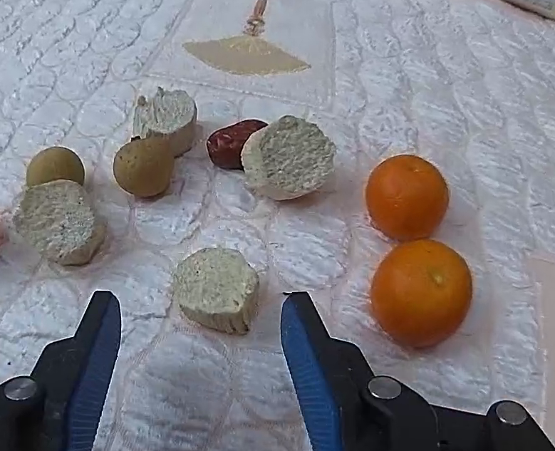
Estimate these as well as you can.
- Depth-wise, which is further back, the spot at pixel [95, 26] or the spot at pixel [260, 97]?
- I think the spot at pixel [95, 26].
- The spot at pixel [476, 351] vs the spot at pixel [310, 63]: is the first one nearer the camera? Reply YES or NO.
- YES
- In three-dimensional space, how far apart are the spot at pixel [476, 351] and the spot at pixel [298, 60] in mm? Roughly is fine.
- Approximately 177 millimetres.
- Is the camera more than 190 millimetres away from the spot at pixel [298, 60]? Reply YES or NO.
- YES
